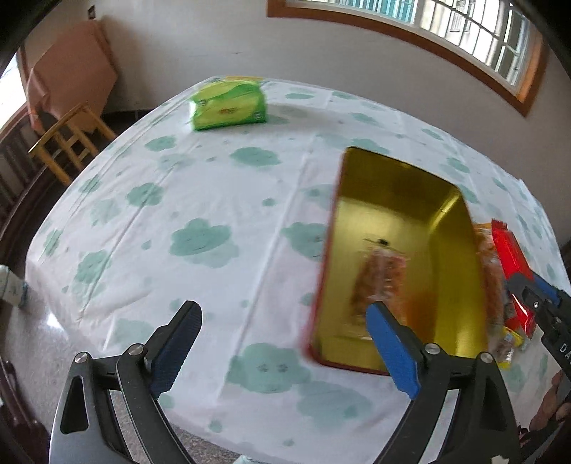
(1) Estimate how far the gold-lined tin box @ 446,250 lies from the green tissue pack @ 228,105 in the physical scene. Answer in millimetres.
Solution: About 393 mm.
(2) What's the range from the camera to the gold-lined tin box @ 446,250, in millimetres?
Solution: About 228 mm.
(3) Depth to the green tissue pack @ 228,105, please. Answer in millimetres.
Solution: About 308 mm.
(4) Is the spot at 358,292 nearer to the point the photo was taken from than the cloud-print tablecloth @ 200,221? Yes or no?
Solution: Yes.
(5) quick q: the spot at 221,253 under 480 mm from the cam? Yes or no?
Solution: Yes.
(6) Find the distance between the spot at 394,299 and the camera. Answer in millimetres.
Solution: About 170 mm.
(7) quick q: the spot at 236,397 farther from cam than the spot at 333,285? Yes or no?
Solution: No.
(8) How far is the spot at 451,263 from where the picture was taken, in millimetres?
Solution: About 216 mm.
